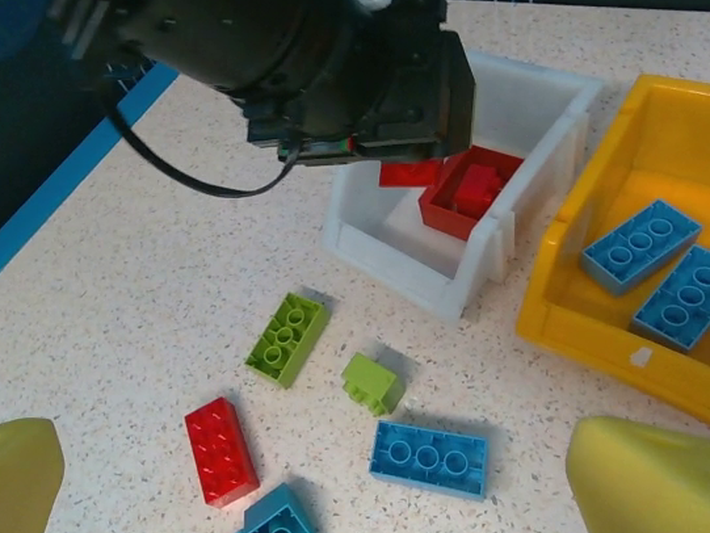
Input: To approach the blue lego at 639,247 from its side facing away from the gripper, should you come in from the right or left, in the camera's view?
Output: right
Input: Would the lime green lego at 281,352 have a bigger row number than the blue lego at 639,247 in an image array where row 0 is the top?
Output: yes
Input: To hold on to the blue lego at 639,247 for as long as possible while panning, which way should the camera go, left or right?
Output: right
